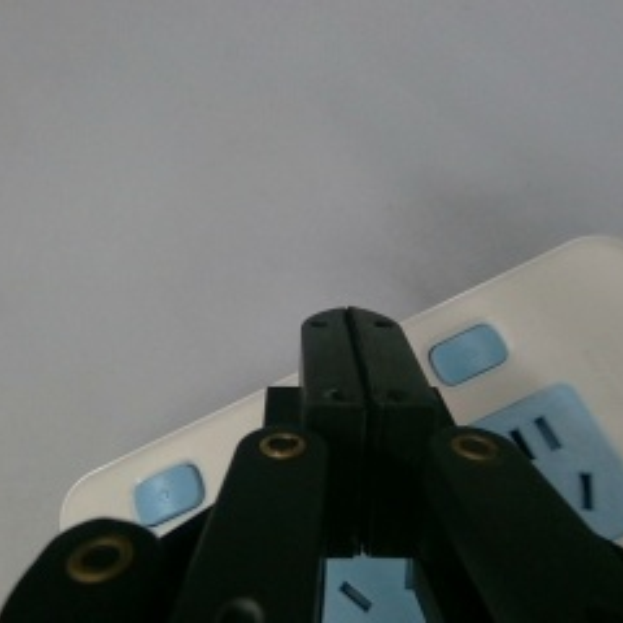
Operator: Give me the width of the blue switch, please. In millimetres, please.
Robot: 12
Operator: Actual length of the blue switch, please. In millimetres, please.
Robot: 18
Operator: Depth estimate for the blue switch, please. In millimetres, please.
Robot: 141
